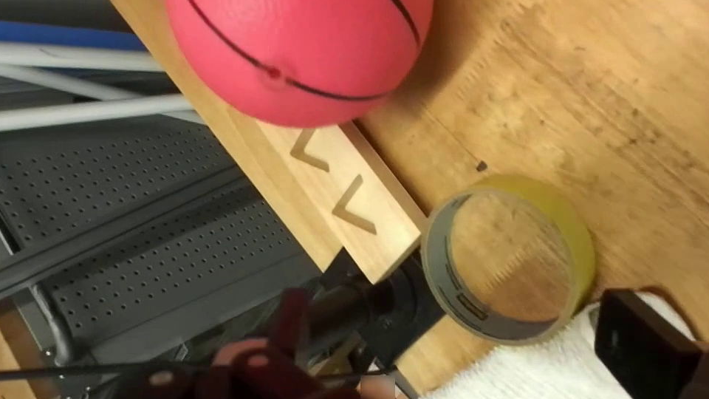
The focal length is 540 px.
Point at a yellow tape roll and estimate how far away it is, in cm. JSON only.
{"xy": [509, 258], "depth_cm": 28.4}
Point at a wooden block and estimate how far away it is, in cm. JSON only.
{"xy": [359, 199], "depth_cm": 31.4}
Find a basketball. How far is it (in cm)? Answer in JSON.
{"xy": [299, 38], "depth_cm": 20.3}
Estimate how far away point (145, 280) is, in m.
0.968
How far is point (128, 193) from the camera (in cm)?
101.7
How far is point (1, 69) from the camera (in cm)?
85.7
